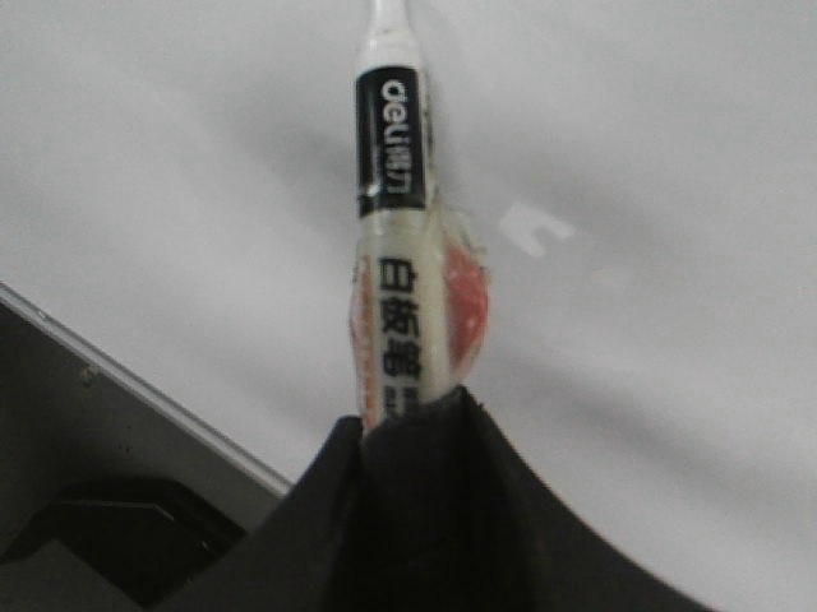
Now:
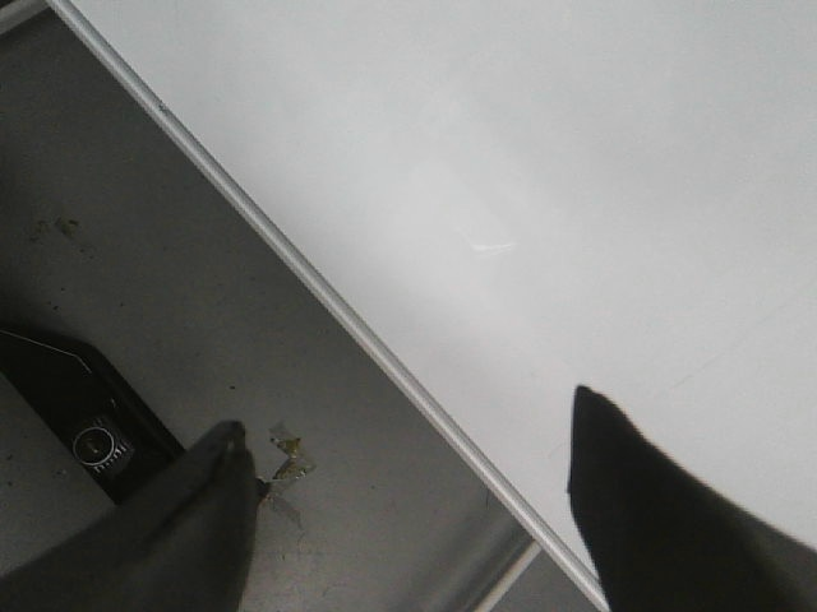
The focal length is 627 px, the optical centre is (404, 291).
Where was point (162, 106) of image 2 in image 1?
[48, 314]
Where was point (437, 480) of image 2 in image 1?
hidden
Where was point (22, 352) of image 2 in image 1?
[95, 522]
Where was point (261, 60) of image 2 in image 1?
[110, 246]
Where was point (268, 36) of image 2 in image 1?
[101, 214]
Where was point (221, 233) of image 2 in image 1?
hidden
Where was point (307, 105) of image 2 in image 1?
[188, 290]
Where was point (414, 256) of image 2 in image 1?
hidden
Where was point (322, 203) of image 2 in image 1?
[267, 403]
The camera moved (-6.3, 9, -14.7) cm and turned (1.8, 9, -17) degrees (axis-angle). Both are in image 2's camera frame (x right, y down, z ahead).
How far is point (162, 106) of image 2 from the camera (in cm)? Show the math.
In image 1: (48, 314)
Lens distortion: small
Without the rotation = (48, 314) rotated by (-1.8, -9, 17) degrees = (-87, 205)
Disparity in x = -87 - 162 = -249 px
Pixels from centre = -87 - 404 = -491 px
Depth = (focal length * move right - pixels from centre * move ahead) / disparity = (627 * (-6.3) - (-491) * (-14.7)) / (-249) = (-3950.1 - 7217.7) / (-249) = -11167.8 / (-249) = 44.9 cm
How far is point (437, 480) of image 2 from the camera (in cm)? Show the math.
In image 1: hidden, so can't triangulate
Depth ≈ 113.1 cm
